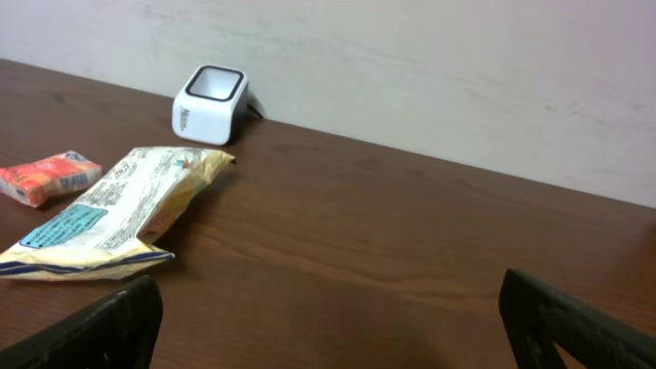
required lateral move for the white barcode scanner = Left.
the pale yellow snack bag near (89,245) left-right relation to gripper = Left.
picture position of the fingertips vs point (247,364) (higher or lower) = Higher.
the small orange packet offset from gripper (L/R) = 26 cm to the left.
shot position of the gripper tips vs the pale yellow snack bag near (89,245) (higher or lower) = Lower.
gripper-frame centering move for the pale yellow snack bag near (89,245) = 18 cm to the left / 7 cm down.
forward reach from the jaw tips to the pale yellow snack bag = 13 cm.
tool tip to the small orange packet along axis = 23 cm.
